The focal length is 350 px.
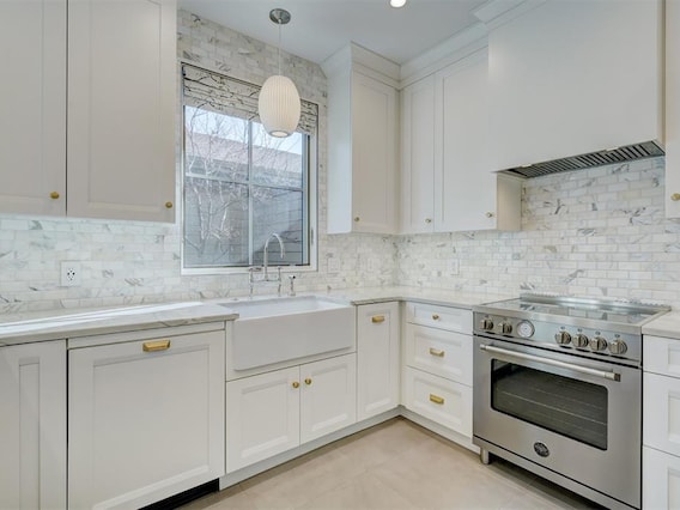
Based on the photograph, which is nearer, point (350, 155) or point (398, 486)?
point (398, 486)

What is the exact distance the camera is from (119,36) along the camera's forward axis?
1.74 metres

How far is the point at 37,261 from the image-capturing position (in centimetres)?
184

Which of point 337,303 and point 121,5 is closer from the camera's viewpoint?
point 121,5

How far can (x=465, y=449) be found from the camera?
224cm

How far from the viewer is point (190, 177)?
2.37m

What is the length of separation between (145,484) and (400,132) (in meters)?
2.88

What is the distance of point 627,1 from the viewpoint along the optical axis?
164cm

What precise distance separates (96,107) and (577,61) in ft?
7.88

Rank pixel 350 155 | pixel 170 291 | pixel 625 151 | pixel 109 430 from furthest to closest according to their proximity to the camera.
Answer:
pixel 350 155, pixel 170 291, pixel 625 151, pixel 109 430

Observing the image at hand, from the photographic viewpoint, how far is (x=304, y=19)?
236 centimetres

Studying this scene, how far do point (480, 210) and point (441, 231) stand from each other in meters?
0.36

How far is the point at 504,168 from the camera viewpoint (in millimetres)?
2158

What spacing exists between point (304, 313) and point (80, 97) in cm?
151

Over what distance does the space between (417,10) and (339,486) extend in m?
2.87

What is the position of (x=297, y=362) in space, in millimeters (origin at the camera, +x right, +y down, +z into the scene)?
(-248, 627, 2072)

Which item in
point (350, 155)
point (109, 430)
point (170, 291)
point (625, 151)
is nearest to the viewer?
point (109, 430)

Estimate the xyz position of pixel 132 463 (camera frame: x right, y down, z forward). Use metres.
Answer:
(-0.91, 0.92, 1.56)

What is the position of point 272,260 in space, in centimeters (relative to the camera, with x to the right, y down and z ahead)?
(-52, 4, 274)

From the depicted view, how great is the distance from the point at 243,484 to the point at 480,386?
4.72ft

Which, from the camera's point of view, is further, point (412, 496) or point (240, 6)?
point (240, 6)

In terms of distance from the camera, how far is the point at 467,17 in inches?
91.6

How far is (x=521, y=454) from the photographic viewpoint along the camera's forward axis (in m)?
1.88
